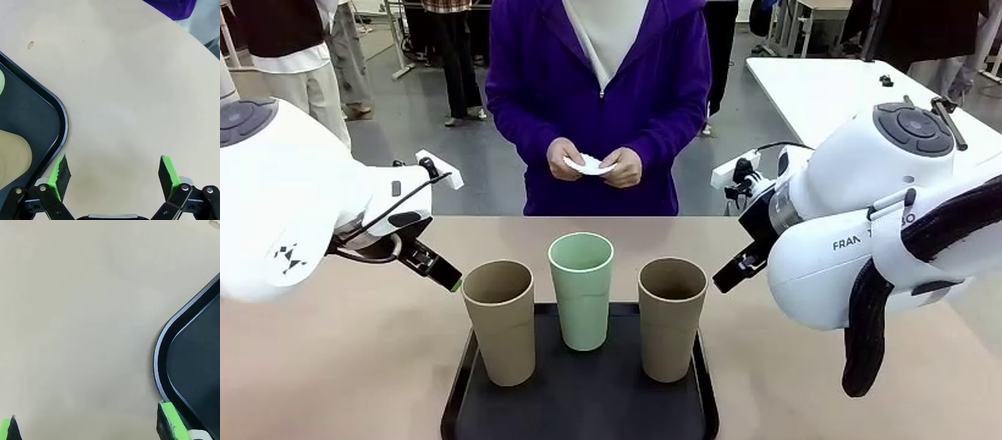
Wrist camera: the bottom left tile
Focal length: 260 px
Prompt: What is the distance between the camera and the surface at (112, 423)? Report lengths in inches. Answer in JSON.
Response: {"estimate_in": 9.0}

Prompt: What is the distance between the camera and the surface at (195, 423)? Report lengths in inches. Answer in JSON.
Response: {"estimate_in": 8.8}

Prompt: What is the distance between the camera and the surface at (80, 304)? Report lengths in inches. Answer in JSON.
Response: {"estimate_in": 9.7}

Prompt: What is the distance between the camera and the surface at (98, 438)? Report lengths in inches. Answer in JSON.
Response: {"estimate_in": 8.9}

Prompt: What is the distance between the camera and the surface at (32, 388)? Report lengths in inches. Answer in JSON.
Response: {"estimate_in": 9.2}

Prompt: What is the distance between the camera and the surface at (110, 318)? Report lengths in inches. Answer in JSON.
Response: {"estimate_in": 9.6}

